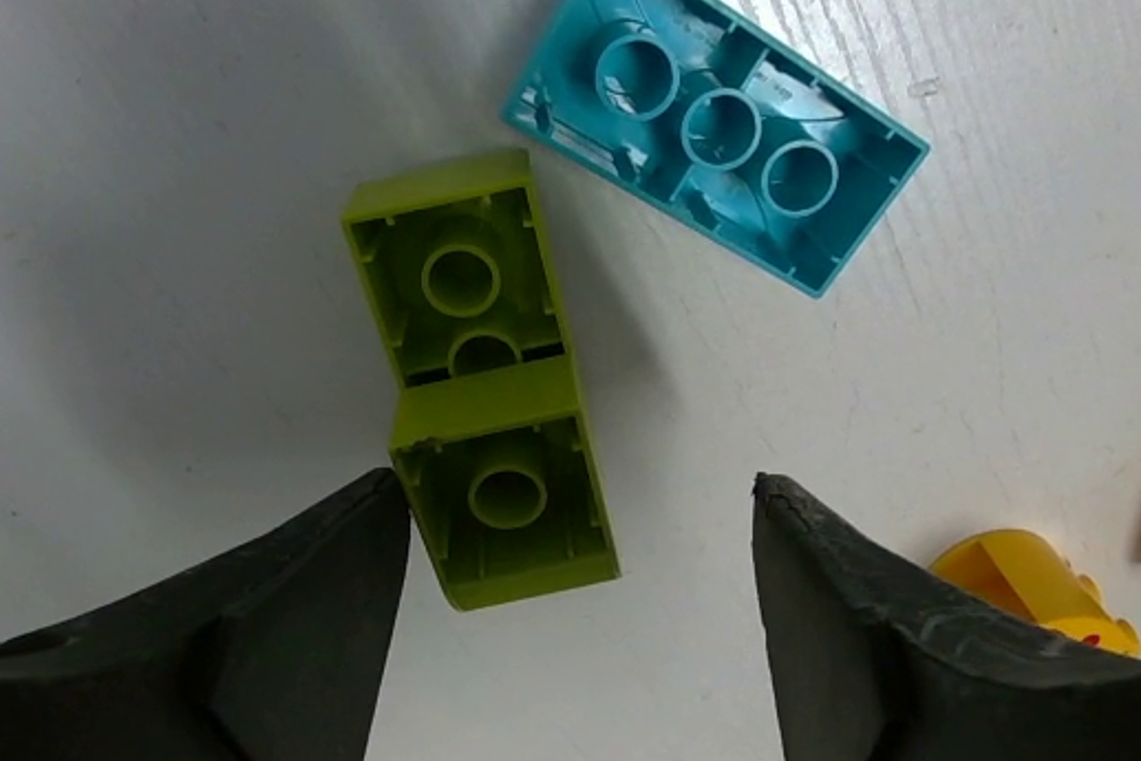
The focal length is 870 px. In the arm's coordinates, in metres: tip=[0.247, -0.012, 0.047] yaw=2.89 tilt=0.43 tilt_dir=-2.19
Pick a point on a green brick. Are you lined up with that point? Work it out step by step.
Green brick: pixel (488, 451)
Going straight down, the gripper lands at: (571, 465)
Offset right in the picture ≈ -0.014 m
Offset up in the picture ≈ 0.006 m
Picture right, in the arm's axes = (cos(yaw), sin(yaw)) = (cos(2.89), sin(2.89)) = (-0.969, 0.249)
Picture up, in the arm's axes = (-sin(yaw), cos(yaw)) = (-0.249, -0.969)
Move = offset right × picture right + offset up × picture up = -0.014 × (-0.969, 0.249) + 0.006 × (-0.249, -0.969) = (0.012, -0.009) m
New position = tip + move = (0.247, -0.012) + (0.012, -0.009) = (0.259, -0.021) m
Distance to move = √(0.012² + (-0.009)²) = 0.015 m
Lined up (within 0.02 m)? 0.015 < 0.02, so yes
